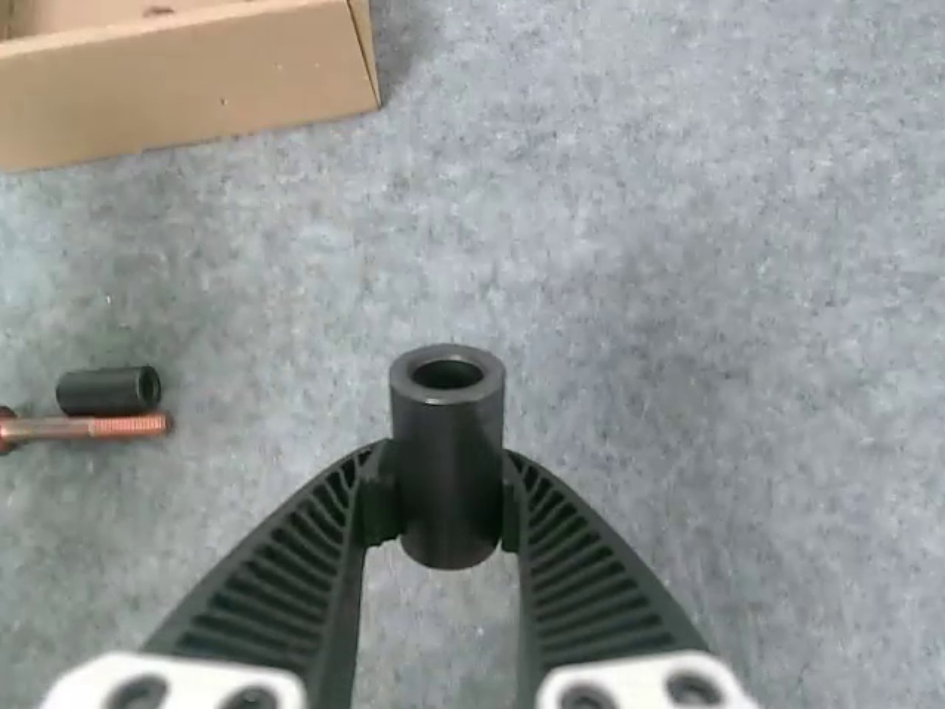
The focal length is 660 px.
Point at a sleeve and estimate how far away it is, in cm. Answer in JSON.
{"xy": [446, 421], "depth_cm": 11.2}
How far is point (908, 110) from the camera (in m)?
0.312
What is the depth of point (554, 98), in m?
0.322
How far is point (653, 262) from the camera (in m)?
0.292
